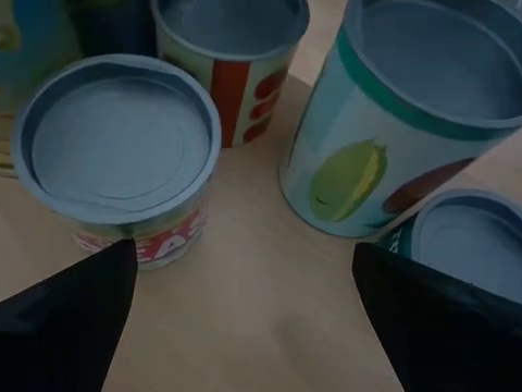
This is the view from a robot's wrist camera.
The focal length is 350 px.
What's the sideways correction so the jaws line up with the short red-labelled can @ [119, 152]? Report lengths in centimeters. Left 4.1 centimeters.
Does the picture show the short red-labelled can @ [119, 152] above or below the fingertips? Above.
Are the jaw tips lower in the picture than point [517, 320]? No.
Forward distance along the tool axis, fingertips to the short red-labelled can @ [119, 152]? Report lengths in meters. 0.010 meters.
